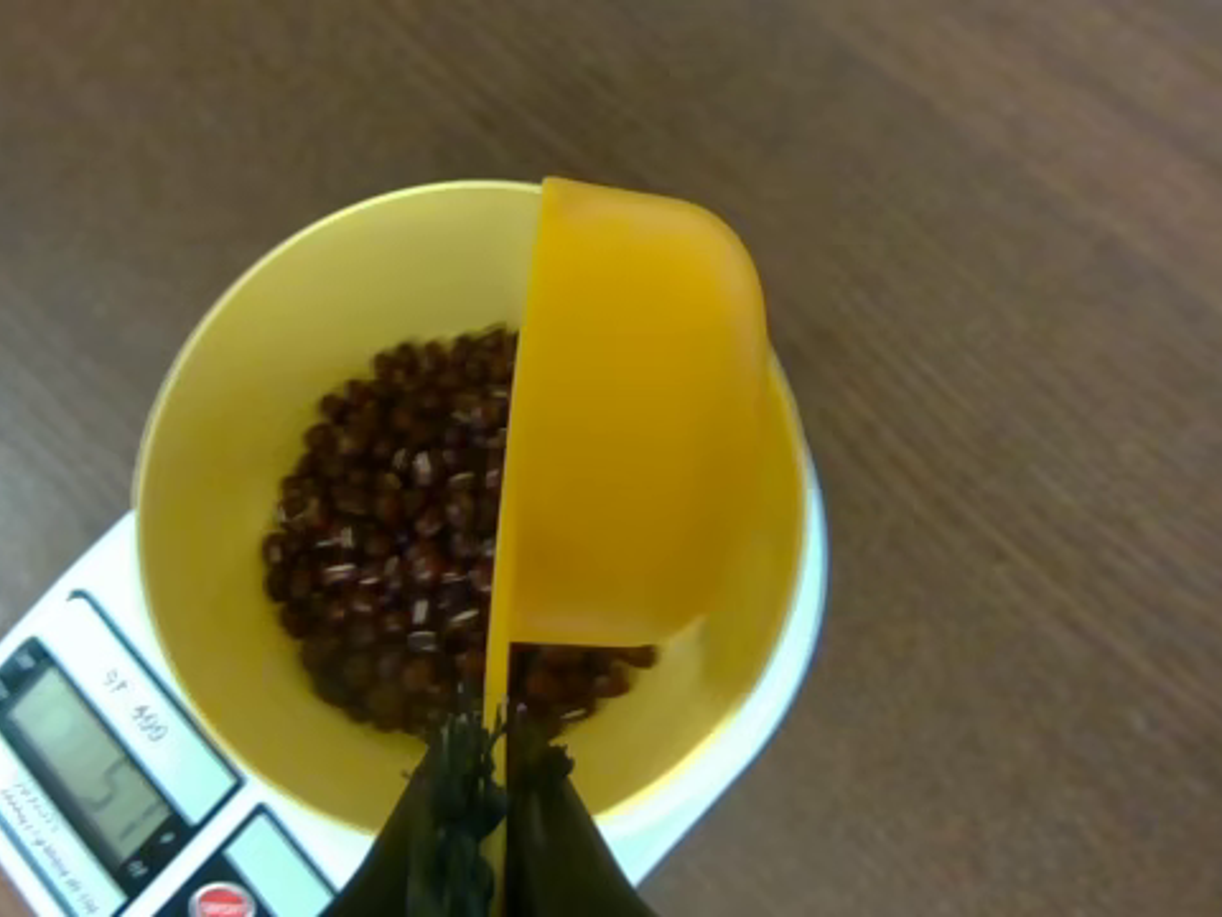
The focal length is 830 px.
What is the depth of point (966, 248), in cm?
24.0
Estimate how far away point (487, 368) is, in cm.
19.3
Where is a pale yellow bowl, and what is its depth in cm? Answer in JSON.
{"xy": [408, 268], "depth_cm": 17.5}
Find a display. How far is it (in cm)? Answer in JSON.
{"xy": [126, 811], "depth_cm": 20.2}
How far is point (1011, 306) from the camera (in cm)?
23.5
